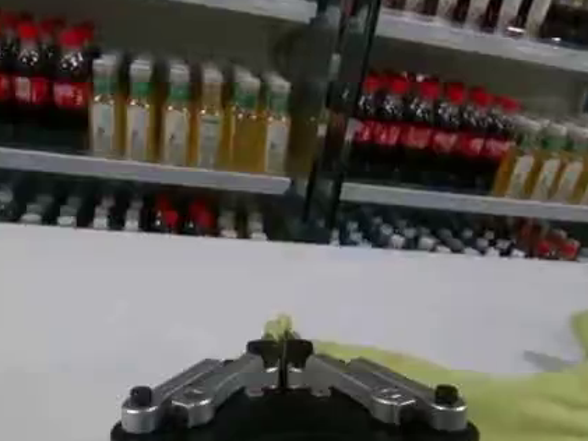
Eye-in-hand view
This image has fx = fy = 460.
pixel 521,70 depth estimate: 1456mm
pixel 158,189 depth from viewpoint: 1124mm
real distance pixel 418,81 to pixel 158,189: 672mm
